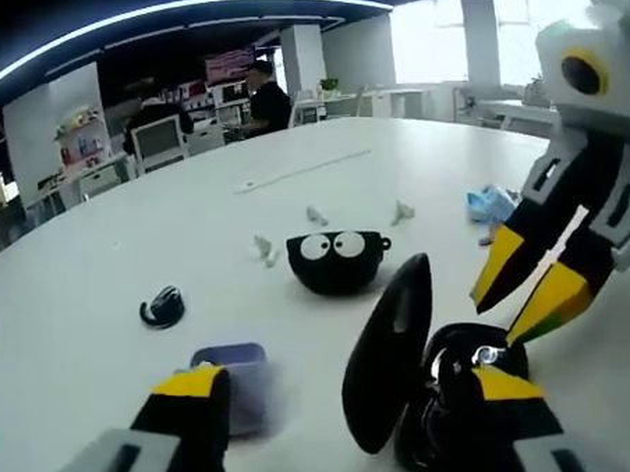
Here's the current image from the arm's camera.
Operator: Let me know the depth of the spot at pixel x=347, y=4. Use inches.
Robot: 174.1 inches
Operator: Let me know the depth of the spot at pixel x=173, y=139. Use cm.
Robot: 225.2 centimetres
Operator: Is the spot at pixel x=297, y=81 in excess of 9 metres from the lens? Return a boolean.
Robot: False
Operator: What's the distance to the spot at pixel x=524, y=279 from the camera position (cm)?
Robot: 13.4 centimetres
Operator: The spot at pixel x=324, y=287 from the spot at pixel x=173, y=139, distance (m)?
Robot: 2.549 metres
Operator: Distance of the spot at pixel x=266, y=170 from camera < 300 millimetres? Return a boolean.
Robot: False
